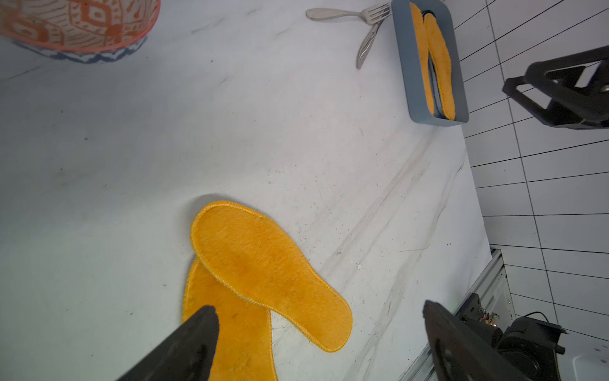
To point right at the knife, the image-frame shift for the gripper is up.
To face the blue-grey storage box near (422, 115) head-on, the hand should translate 8.2 in right and 0.9 in up.
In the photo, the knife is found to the right of the gripper.
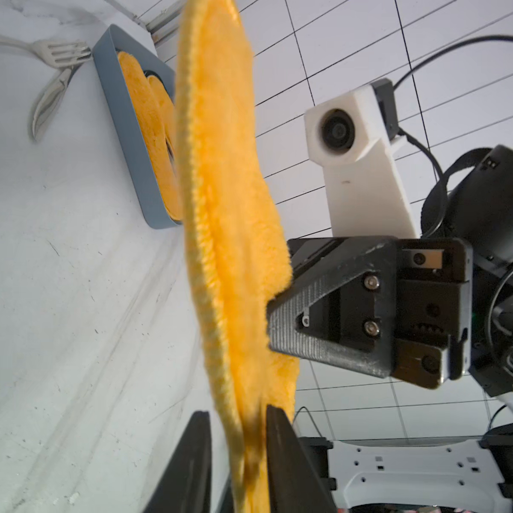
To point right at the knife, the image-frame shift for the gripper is up.
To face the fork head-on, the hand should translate 7.9 in left and 5.3 in up.
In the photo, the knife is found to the left of the gripper.
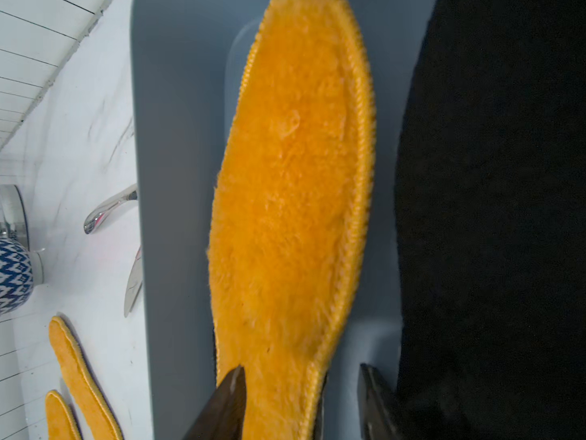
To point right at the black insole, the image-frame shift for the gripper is up.
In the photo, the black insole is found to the right of the gripper.
